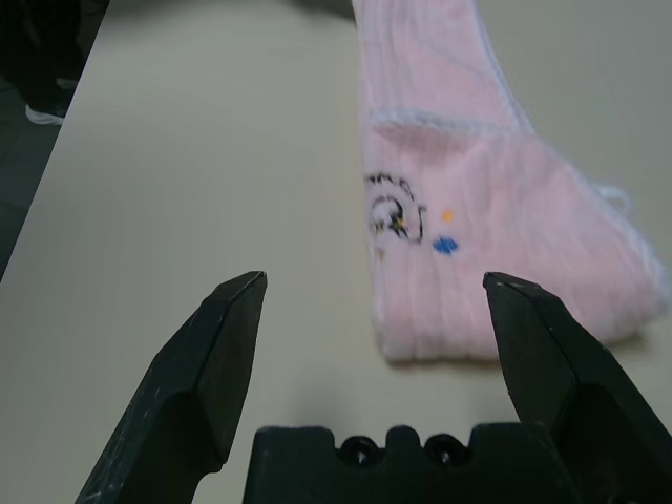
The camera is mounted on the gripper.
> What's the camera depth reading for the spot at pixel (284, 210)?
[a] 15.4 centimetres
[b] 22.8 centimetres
b
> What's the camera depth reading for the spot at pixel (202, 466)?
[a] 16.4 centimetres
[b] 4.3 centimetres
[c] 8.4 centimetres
c
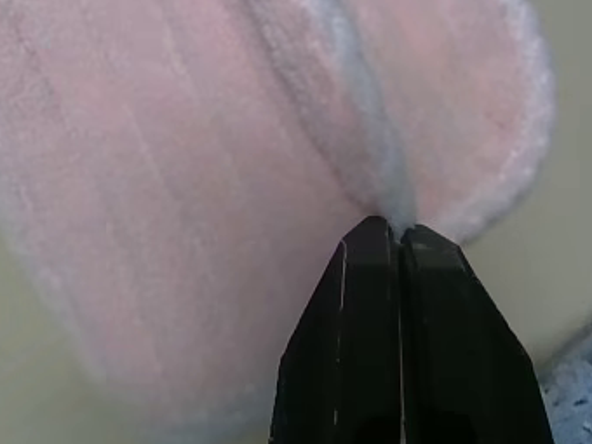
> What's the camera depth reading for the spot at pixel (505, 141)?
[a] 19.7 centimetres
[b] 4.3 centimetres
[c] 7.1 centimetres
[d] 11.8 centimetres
a
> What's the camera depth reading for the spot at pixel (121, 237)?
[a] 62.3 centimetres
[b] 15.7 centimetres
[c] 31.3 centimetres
b
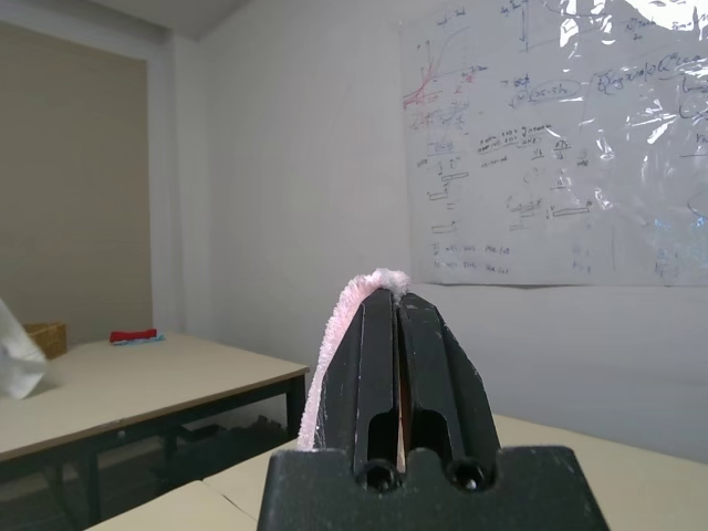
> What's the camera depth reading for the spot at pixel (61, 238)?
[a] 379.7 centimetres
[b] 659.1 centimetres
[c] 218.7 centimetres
c
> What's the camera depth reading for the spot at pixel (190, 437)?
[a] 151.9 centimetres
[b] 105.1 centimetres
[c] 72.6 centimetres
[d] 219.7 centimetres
d
